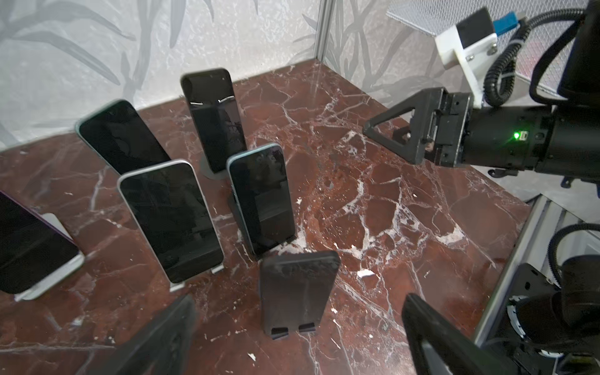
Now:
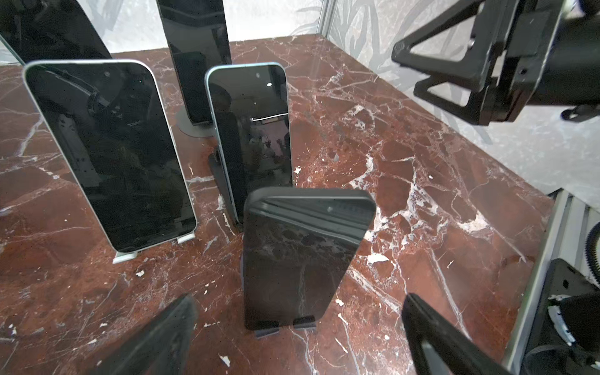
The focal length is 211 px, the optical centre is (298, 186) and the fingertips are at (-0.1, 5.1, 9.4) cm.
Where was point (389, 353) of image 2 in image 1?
[372, 348]
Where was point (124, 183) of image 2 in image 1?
[172, 233]
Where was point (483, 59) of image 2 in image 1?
[415, 150]
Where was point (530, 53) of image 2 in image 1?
[448, 143]
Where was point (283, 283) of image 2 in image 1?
[291, 296]
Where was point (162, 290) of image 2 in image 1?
[204, 308]
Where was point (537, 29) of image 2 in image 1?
[451, 127]
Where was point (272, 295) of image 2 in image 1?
[283, 306]
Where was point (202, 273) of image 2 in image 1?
[230, 294]
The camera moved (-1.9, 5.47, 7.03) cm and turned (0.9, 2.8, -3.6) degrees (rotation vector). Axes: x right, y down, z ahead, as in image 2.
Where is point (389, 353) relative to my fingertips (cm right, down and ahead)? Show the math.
In image 1: (372, 348)
Lens distortion: small
Corrected for the turn = (372, 348) rotated by (-0.9, -2.8, 3.6) degrees = (351, 355)
Disparity in x = 351 - 389 = -38 px
Pixels from centre = 351 - 298 = 53 px
Depth = (focal length * move right - pixels from centre * move ahead) / disparity = (211 * (-1.9) - 53 * 7.03) / (-38) = (-400.9 - 372.59) / (-38) = -773.49 / (-38) = 20.4 cm
Right of the camera ~ 8.8 cm
Down from the camera ~ 15.1 cm
Offset = (right, down, depth) - fingertips = (8.8, 15.1, 20.4) - (-0.1, 5.1, 9.4) = (8.9, 10.0, 11.0) cm
Would the fingertips close on that exact spot? no
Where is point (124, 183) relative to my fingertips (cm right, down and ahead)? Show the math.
In image 1: (172, 233)
Lens distortion: small, but non-square pixels can throw off triangulation
Depth ~ 17.5 cm
Right of the camera = (x - centre x) * depth / focal length = (124 - 298) * 17.5 / 211 = -14.4 cm
Down from the camera = (y - centre y) * depth / focal length = (183 - 186) * 17.5 / 211 = -0.2 cm
Offset = (right, down, depth) - fingertips = (-14.4, -0.2, 17.5) - (-0.1, 5.1, 9.4) = (-14.3, -5.3, 8.1) cm
Would the fingertips close on that exact spot? no
